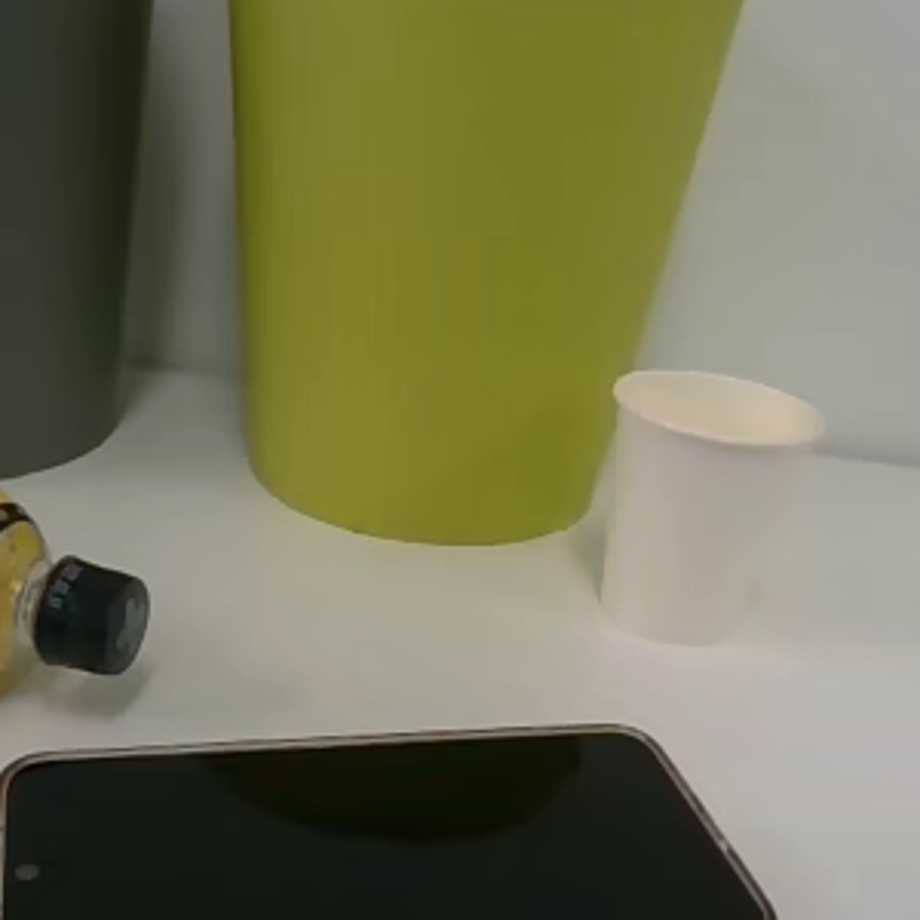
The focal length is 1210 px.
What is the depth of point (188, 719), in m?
0.367
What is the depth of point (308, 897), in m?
0.248
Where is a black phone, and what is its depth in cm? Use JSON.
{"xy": [102, 897], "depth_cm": 24.2}
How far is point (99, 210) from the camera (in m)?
0.482
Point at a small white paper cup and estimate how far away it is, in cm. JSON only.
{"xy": [700, 489], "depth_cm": 39.8}
